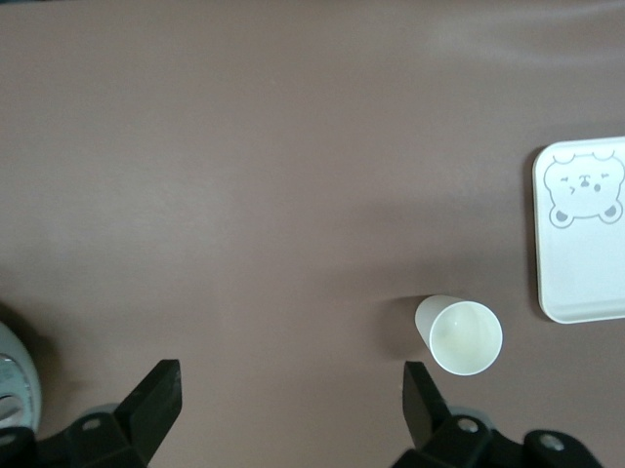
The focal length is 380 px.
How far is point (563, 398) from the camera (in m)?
0.480
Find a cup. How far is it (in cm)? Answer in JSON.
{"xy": [461, 331], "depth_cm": 45.4}
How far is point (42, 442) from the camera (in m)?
0.105
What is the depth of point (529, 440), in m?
0.096
